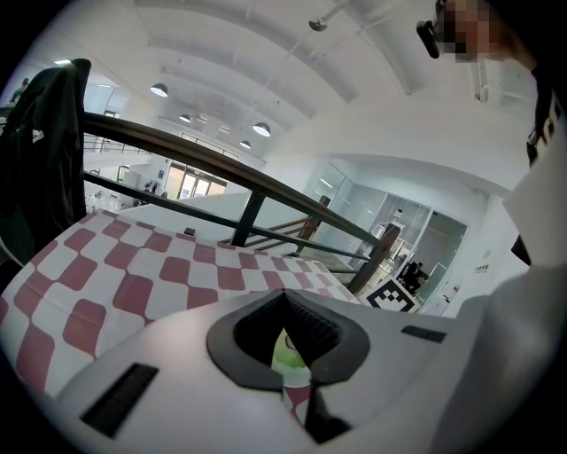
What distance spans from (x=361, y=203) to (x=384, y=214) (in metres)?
0.80

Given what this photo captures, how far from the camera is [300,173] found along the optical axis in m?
3.59

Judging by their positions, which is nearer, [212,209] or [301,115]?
[212,209]

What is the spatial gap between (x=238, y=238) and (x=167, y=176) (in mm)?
6394

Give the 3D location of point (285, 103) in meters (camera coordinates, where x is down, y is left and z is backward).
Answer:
(-3.665, -0.122, -3.199)

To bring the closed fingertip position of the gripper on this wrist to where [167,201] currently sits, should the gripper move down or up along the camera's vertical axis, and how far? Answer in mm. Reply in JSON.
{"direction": "up", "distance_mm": 138}

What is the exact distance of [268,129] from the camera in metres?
3.24

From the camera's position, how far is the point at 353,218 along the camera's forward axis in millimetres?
3826

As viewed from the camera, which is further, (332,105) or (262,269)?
(332,105)

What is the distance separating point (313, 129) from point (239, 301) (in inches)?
175.05

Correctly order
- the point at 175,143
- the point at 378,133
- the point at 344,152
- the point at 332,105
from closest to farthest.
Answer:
the point at 175,143, the point at 378,133, the point at 344,152, the point at 332,105

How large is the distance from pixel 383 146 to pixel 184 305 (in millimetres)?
2653

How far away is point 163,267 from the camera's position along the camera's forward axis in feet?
0.78

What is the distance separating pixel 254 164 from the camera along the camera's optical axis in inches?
232.36

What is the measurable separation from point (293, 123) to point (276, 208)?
3.85 m

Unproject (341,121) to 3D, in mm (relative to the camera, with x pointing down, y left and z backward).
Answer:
(-2355, -1367, -2456)

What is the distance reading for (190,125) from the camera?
4279mm

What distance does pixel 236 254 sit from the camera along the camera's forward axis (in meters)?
0.44

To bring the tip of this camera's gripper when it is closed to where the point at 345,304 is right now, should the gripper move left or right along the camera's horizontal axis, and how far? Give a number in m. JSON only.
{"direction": "right", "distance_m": 0.034}

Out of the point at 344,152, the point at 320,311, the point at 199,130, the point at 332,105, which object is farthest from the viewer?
the point at 199,130

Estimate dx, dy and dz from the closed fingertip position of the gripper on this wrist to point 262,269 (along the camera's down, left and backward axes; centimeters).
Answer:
(9.5, 7.2, -32.2)

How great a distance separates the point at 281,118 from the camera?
13.156 ft

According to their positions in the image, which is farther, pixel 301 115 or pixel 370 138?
pixel 301 115

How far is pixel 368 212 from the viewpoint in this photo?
136.24 inches

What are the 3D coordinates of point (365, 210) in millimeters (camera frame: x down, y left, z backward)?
(-419, -2475, -3558)

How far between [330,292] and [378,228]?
362.9cm

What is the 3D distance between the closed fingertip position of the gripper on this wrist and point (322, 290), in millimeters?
427
